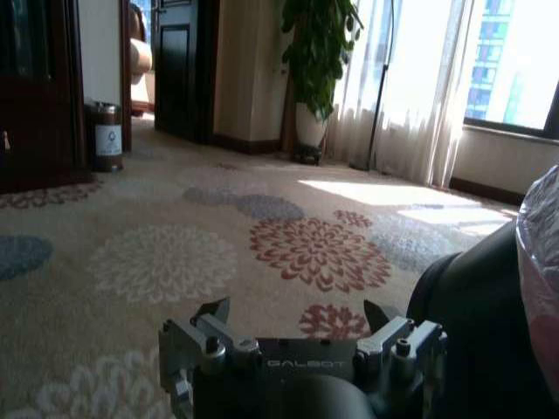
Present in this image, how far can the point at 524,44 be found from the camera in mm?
2487

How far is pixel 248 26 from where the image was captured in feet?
8.155

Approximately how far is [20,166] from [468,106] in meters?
3.357

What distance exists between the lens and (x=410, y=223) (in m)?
1.600

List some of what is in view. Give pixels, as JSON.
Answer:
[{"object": "bin", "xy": [515, 305]}]

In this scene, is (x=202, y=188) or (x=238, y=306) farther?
(x=202, y=188)

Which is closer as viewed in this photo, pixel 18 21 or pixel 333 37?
pixel 18 21

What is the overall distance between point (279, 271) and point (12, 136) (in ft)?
3.663

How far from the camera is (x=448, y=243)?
4.601ft

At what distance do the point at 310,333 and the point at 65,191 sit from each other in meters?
1.163

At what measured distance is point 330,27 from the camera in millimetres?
2387

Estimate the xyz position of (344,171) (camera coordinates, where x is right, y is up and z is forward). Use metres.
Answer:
(0.573, 0.290, 2.674)

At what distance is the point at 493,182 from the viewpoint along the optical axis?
2.648 meters

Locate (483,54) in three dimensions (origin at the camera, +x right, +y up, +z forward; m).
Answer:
(1.862, 1.106, 2.632)

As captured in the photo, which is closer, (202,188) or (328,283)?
(328,283)

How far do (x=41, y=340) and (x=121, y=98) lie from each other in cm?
170.7

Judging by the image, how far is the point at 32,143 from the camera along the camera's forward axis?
3.791 ft

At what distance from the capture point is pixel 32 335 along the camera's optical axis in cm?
55.7
